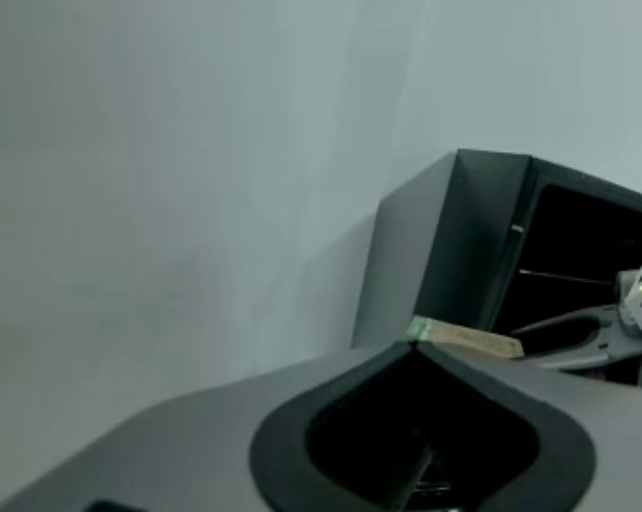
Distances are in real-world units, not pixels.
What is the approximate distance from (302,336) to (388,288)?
11.09 inches

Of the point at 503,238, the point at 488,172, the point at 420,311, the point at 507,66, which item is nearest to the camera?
the point at 503,238

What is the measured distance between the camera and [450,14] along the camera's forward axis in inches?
18.96

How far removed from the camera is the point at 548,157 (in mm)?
571

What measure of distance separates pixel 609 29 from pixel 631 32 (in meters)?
0.10

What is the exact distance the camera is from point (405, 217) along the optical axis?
2.362 ft

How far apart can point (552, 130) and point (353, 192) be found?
0.58m

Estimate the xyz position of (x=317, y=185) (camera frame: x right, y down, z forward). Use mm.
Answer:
(-12, -163, 657)

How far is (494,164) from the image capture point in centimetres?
41.6

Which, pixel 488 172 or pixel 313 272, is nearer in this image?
pixel 488 172

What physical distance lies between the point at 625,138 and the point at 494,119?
479 millimetres

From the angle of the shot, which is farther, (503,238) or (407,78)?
(407,78)

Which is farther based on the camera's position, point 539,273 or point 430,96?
point 430,96

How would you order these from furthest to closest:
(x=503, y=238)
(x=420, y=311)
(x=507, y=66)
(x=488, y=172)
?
(x=420, y=311) → (x=507, y=66) → (x=488, y=172) → (x=503, y=238)

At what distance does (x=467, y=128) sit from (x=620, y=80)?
0.55m

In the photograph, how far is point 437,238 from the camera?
0.70 metres

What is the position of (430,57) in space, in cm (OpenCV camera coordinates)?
(23.9, -47.7, 53.9)

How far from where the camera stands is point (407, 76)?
56.9 centimetres

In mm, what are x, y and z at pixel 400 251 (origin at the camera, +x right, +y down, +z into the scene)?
(215, -10, 763)

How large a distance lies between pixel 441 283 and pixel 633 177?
75.2 cm

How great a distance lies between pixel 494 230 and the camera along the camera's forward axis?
39.4cm

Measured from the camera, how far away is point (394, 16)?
48.1 cm

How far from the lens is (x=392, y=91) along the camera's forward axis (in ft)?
1.80
